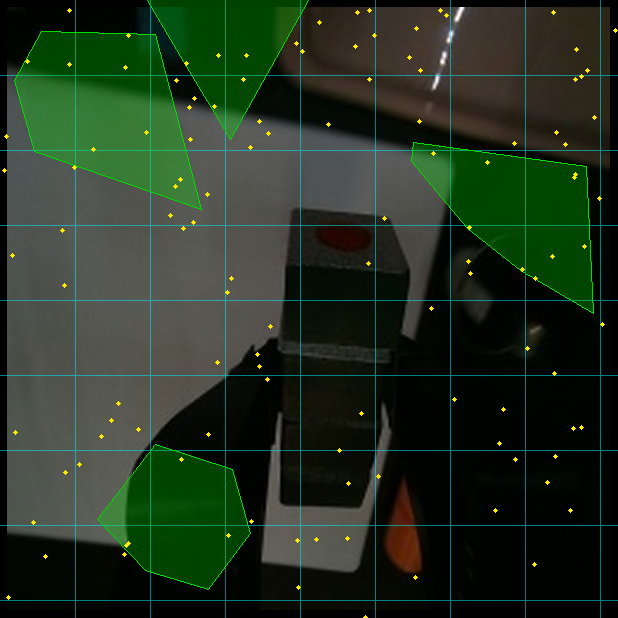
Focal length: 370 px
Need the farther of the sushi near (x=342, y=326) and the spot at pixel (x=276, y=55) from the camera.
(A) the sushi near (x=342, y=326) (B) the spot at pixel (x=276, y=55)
(B) the spot at pixel (x=276, y=55)

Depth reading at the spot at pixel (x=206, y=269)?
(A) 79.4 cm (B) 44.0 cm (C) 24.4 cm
(C) 24.4 cm

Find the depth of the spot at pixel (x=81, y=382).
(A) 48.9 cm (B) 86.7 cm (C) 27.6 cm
(C) 27.6 cm

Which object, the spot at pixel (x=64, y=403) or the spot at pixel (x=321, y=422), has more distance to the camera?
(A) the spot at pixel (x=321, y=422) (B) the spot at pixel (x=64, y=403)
(B) the spot at pixel (x=64, y=403)

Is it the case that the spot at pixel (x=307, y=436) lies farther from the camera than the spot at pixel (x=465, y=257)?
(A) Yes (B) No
(B) No

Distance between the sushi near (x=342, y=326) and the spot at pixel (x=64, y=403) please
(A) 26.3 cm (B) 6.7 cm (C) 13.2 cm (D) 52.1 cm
(A) 26.3 cm

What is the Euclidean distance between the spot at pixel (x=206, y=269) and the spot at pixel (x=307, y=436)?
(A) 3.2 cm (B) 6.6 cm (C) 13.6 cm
(C) 13.6 cm

